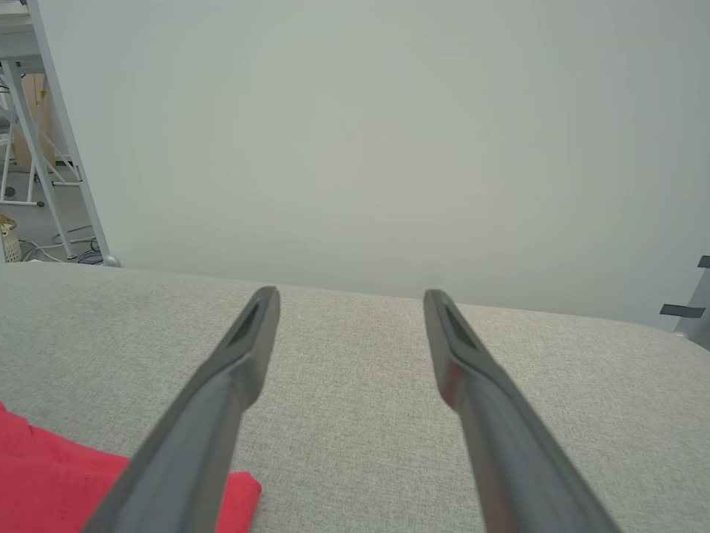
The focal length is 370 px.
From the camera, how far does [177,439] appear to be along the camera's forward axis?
0.061 metres

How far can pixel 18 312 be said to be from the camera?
40.9 cm

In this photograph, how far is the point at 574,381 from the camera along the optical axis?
1.117ft

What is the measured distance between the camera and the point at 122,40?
0.600 meters

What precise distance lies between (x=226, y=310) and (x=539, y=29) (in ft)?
1.791

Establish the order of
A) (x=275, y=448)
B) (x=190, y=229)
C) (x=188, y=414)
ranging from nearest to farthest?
(x=188, y=414)
(x=275, y=448)
(x=190, y=229)

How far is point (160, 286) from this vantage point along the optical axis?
480 millimetres

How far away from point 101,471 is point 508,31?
0.645 m

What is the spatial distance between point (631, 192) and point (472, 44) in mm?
322

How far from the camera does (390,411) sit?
0.296 m

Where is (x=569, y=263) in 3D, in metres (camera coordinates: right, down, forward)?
(0.358, -0.004, 0.616)

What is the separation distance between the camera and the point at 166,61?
603 mm

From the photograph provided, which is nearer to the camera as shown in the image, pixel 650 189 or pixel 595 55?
pixel 595 55

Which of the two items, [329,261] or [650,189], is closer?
[650,189]

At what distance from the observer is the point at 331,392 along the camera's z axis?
1.017 feet

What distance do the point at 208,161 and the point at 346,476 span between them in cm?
61.2

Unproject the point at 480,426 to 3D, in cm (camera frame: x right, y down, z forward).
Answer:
(2.4, 3.1, 7.0)

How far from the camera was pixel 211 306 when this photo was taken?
1.416 feet

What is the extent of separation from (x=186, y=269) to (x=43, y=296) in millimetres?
365

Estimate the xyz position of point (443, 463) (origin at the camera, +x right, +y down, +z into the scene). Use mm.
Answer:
(62, 140, 258)

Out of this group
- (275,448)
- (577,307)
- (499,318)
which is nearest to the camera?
(275,448)

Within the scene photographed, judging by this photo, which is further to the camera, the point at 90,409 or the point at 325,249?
the point at 325,249

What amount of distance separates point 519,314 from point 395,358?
19.4 cm
